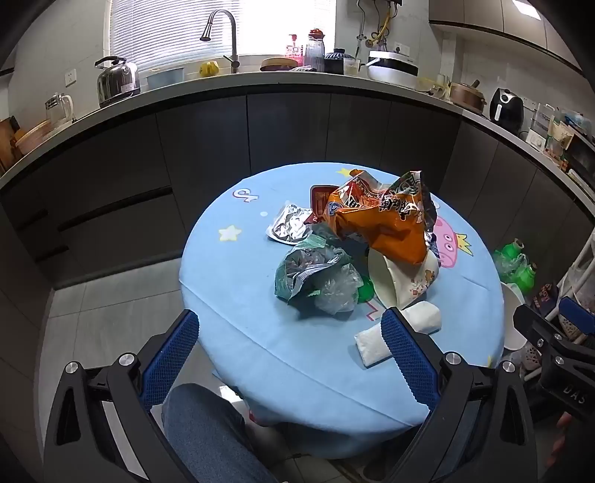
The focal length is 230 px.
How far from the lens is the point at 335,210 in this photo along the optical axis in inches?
10.03

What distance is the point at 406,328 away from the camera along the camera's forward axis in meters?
0.089

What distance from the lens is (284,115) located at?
77.2 centimetres

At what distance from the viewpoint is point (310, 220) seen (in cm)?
33.3

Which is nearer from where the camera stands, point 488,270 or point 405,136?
point 488,270

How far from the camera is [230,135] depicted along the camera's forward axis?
759 millimetres

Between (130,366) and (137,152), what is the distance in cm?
88.6

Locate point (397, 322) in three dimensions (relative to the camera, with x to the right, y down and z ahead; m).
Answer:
(0.049, 0.034, 0.095)

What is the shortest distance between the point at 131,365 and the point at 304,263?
0.644 feet

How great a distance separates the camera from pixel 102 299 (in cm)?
83.8

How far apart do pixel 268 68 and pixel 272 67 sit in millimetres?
22

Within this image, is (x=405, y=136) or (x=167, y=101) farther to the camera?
(x=405, y=136)

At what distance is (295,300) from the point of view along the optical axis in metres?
0.267

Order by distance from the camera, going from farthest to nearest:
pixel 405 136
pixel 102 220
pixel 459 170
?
1. pixel 459 170
2. pixel 405 136
3. pixel 102 220

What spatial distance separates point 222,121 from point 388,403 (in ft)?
2.922

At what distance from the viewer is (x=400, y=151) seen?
1067 mm

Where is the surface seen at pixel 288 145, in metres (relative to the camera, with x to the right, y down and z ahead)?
(-0.017, -0.428, 0.868)

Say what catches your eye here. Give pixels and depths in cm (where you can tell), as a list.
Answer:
- silver foil wrapper (290, 225): 35.4 cm
- round blue table (238, 308): 25.4 cm
- tipped paper cup (402, 279): 24.5 cm
- folded white tissue (374, 346): 20.7 cm
- orange snack bag (383, 223): 23.5 cm
- white paper bucket (509, 326)
